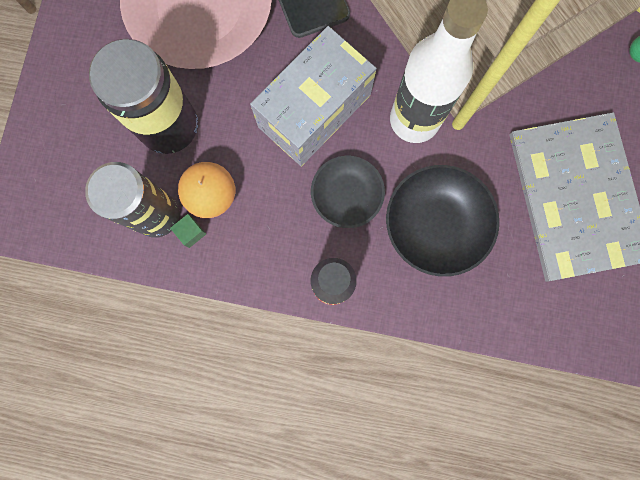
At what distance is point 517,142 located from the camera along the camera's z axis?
619mm

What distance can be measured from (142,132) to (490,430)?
3.955 feet

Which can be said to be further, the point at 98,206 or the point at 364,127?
the point at 364,127

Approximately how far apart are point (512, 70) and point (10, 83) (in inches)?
56.50

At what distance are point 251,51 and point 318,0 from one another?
0.330 ft

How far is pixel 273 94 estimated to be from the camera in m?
0.56

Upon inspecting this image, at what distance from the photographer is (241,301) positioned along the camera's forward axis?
1.994 feet

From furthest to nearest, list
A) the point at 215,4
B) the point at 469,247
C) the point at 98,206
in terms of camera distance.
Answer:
the point at 215,4 > the point at 469,247 > the point at 98,206

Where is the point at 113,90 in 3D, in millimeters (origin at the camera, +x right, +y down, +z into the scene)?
(-187, -135, 489)

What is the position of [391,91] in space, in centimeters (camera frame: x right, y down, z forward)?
(8.5, -17.6, 64.0)

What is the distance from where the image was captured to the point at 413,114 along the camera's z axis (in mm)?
553

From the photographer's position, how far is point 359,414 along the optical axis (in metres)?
1.40

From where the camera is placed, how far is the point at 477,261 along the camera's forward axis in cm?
58.4

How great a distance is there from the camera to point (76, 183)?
62.7 centimetres

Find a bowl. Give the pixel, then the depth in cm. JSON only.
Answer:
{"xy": [442, 220], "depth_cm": 61.5}

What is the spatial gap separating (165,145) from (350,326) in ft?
0.94

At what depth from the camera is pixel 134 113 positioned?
19.88 inches

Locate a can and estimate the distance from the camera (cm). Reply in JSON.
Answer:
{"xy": [131, 200], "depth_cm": 48.7}

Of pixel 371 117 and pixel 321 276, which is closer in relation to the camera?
pixel 321 276
